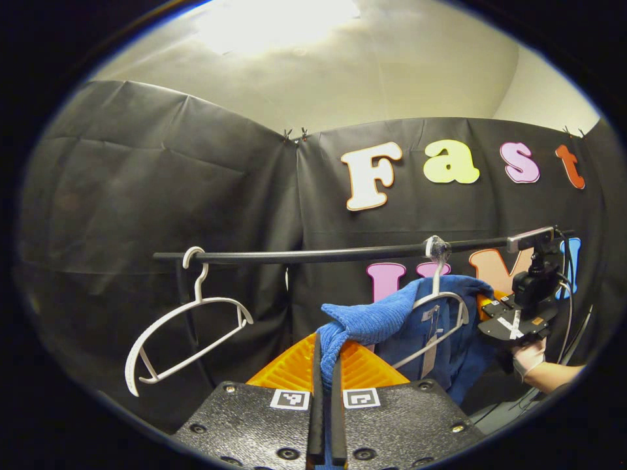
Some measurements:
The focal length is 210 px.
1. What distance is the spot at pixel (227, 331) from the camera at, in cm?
56.2 cm
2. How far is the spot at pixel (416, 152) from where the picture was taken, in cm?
71.6 cm
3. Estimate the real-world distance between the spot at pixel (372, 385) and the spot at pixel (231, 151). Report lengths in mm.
789 mm
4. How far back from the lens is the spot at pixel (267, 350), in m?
0.680 m
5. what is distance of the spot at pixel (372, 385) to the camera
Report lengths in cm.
7.0 cm
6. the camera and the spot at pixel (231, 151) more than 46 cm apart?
yep
